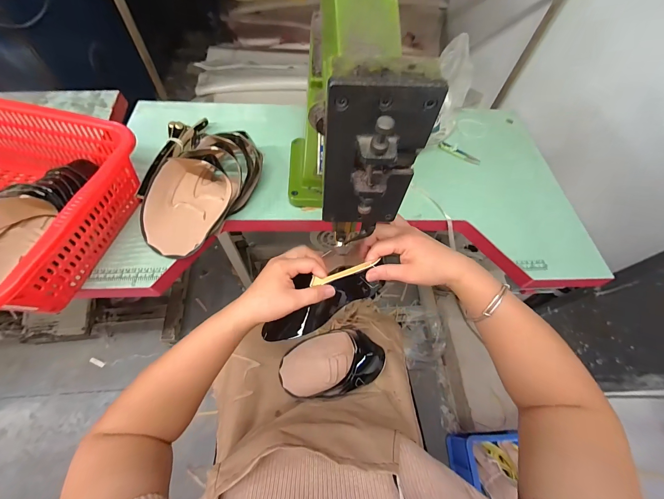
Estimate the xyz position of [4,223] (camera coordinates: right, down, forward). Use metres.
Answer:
(-0.511, -0.040, 0.441)

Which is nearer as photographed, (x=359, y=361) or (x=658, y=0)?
(x=359, y=361)

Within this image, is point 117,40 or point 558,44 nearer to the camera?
point 558,44

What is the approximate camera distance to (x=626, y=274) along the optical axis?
615mm

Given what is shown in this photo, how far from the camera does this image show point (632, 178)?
2.476ft

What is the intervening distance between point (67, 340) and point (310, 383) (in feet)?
3.272

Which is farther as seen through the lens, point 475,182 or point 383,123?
point 475,182

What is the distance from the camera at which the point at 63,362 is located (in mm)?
1025

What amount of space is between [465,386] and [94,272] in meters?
1.089

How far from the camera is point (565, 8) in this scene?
993 millimetres

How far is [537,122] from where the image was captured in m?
1.116

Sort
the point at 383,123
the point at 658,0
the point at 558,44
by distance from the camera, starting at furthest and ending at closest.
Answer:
1. the point at 558,44
2. the point at 658,0
3. the point at 383,123

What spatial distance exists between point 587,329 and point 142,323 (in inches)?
55.85

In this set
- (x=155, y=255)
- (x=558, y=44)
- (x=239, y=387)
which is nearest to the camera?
(x=155, y=255)

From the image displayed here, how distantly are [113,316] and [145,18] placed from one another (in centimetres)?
140.5

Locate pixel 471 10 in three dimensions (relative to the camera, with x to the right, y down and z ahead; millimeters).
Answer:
(778, -1326, 1570)

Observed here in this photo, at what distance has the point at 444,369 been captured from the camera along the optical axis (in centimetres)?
111.1

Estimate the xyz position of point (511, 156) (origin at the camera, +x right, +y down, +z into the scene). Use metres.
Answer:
(0.422, -0.218, 0.666)

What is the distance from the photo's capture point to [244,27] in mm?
1731

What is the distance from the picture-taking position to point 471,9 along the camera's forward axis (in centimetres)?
157.3

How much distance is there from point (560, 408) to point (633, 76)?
1026 millimetres

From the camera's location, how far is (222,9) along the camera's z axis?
64.14 inches

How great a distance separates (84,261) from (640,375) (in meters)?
1.064
